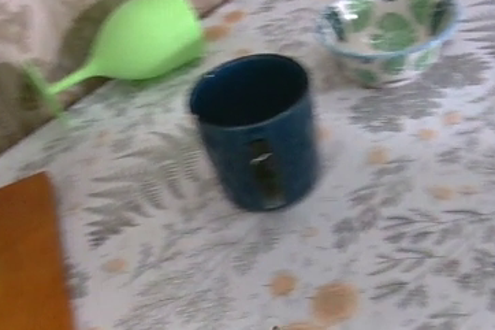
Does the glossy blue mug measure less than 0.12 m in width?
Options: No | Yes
Yes
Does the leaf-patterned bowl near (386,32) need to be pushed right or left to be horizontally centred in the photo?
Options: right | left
left
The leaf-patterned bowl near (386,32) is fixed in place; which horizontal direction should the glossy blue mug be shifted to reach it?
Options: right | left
right
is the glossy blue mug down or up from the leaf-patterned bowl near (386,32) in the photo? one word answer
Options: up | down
down
